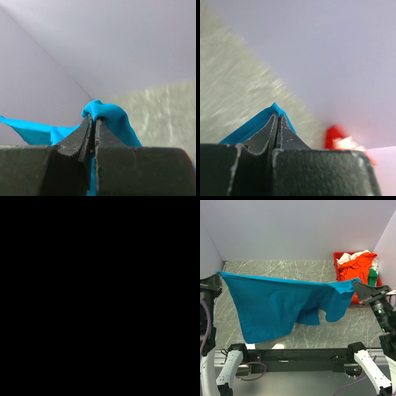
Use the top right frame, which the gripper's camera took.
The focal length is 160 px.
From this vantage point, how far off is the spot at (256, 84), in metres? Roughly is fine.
The depth is 0.68 m.
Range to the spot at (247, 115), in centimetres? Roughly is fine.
59 cm or so.
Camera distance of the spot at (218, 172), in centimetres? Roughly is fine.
3 cm or so.
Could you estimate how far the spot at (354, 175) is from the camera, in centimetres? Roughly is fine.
That's 3 cm.
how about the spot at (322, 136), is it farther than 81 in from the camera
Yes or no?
No
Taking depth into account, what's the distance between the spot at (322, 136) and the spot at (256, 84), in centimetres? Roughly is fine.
They're about 51 cm apart.
